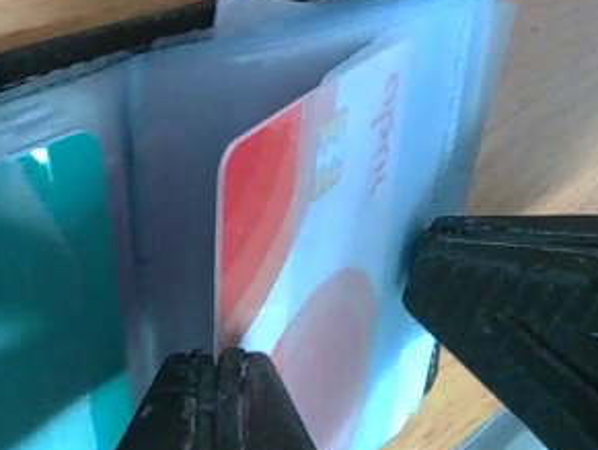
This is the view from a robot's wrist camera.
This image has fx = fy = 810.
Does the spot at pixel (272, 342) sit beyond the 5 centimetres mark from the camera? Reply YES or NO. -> YES
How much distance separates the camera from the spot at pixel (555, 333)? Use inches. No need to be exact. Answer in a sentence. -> Looking through the camera, the spot at pixel (555, 333) is about 6 inches away.
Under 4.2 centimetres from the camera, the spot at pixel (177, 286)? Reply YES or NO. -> NO
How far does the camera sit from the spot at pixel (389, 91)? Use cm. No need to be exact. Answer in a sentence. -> In camera coordinates, the spot at pixel (389, 91) has a depth of 12 centimetres.
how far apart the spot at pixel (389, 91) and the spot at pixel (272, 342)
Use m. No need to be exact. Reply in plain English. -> Straight-line distance, the spot at pixel (389, 91) to the spot at pixel (272, 342): 0.04 metres.
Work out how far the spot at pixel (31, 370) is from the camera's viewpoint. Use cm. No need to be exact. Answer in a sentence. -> The camera sees the spot at pixel (31, 370) at a depth of 10 centimetres.
